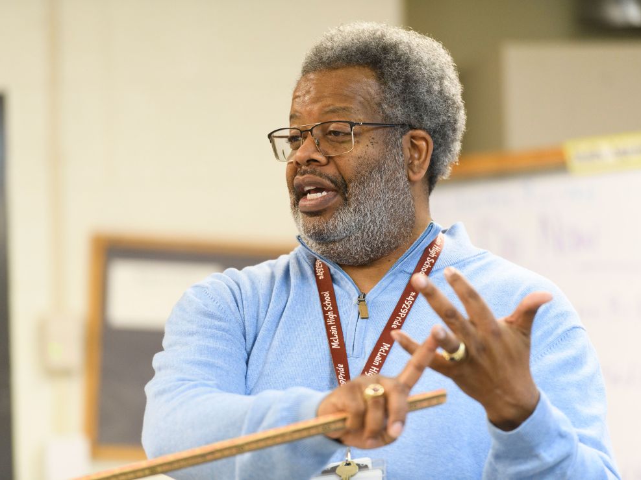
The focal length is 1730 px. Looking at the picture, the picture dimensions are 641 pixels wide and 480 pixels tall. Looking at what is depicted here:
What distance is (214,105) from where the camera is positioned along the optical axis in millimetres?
5865

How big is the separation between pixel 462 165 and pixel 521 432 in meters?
3.70

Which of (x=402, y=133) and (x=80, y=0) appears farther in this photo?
(x=80, y=0)

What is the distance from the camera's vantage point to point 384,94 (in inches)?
114

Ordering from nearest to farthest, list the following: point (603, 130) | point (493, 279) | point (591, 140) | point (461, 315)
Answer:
point (461, 315) → point (493, 279) → point (591, 140) → point (603, 130)

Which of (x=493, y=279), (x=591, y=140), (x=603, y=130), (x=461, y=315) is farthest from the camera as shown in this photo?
(x=603, y=130)

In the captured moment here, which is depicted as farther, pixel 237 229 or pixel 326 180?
pixel 237 229

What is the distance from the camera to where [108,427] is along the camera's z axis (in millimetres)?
5573

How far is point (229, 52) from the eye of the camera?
590 cm

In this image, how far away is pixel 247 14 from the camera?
5944mm

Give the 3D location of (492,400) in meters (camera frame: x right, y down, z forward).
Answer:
(0.20, 0.19, 2.03)

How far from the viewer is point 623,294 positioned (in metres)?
5.01

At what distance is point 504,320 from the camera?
2.09 meters

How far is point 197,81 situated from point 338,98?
307 cm

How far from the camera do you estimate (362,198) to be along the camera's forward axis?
2.81m

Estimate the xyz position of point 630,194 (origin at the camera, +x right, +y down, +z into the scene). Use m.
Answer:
(0.90, -0.13, 5.04)

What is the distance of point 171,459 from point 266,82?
13.5ft

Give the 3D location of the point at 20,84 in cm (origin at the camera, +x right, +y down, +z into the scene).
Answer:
(-99, -51, 568)

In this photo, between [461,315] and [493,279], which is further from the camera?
[493,279]

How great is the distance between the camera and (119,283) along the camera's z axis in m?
5.68

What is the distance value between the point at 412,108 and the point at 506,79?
348 cm

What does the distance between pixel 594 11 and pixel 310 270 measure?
14.9ft

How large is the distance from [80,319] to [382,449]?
3.33 meters
